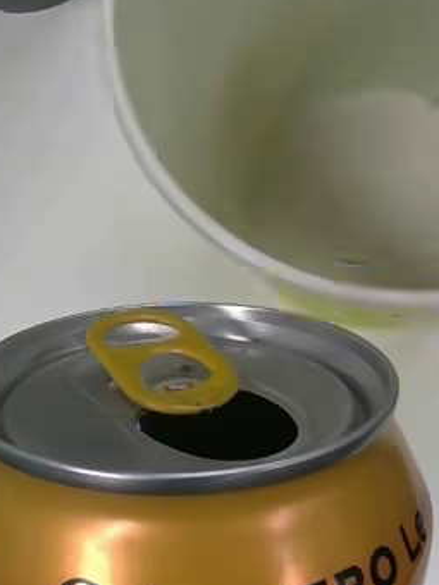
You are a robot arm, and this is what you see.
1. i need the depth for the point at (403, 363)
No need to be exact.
0.43 metres
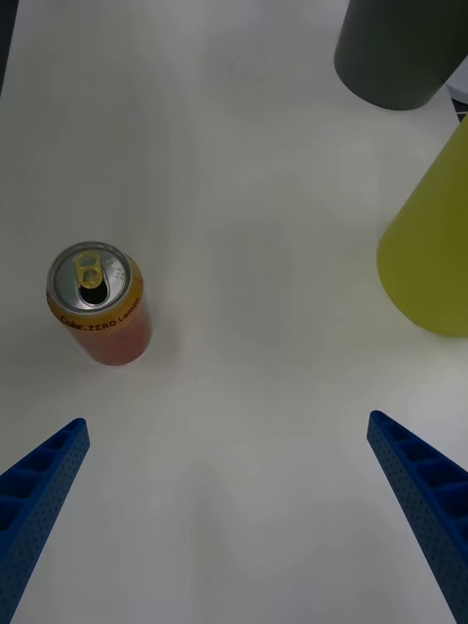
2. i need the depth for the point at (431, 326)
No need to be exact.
0.40 metres
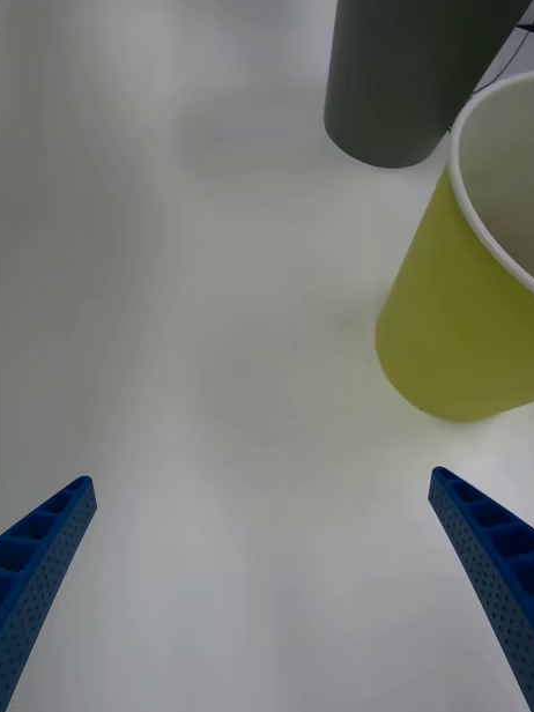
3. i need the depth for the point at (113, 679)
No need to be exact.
0.33 metres
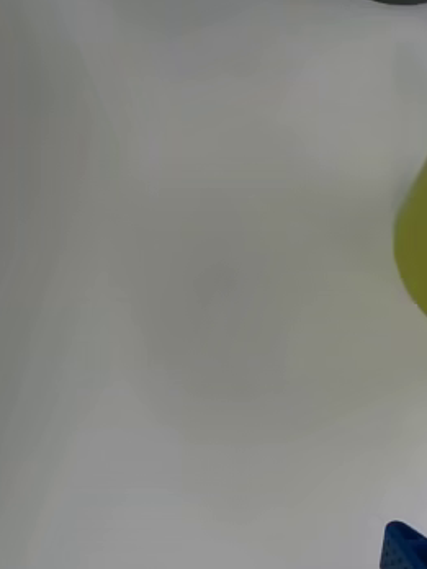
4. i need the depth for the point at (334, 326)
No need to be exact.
0.45 metres
